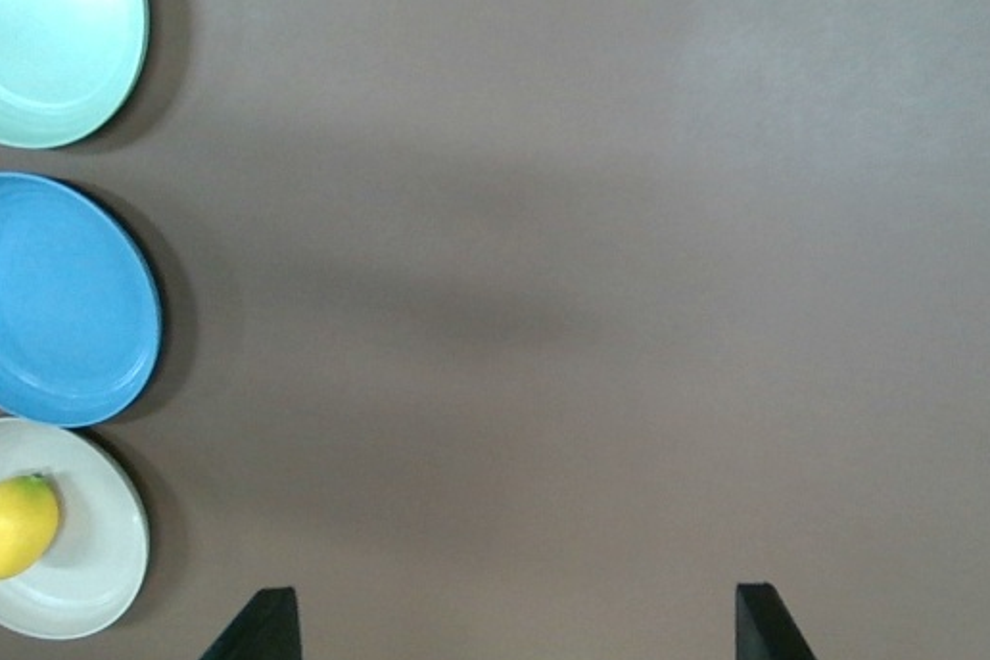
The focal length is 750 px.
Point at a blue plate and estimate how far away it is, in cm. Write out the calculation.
Position in the image: (54, 298)
Edges: (55, 183), (55, 423)
Size in the image = 423 − 183 = 240 px
Physical size ≈ 18.8 cm
Distance = focal length × physical size ÷ size in the image = 750 × 18.8 ÷ 240 = 58.8 cm
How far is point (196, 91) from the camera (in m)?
0.517
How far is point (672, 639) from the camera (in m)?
0.577
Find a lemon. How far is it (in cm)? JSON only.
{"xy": [8, 528], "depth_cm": 56.7}
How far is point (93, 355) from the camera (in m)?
0.571
